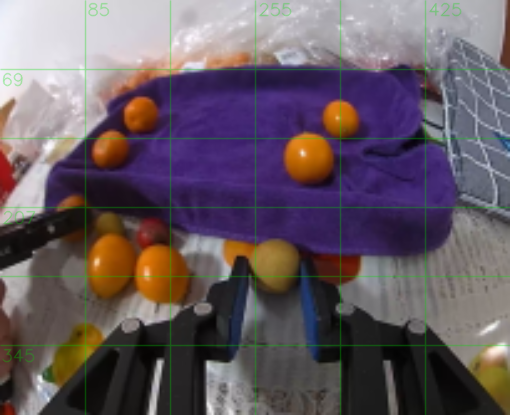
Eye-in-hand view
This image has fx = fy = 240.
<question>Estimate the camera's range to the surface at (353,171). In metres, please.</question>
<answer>0.162</answer>
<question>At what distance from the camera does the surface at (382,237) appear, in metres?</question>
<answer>0.112</answer>
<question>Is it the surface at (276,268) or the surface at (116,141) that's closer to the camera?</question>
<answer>surface at (276,268)</answer>
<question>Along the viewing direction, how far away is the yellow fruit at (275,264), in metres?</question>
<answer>0.109</answer>
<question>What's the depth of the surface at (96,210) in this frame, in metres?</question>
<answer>0.189</answer>
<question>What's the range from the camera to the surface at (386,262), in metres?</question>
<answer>0.122</answer>
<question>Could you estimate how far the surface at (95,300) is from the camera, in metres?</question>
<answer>0.131</answer>
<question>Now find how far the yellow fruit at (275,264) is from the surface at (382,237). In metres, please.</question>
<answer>0.058</answer>
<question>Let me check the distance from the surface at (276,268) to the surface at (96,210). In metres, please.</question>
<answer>0.179</answer>
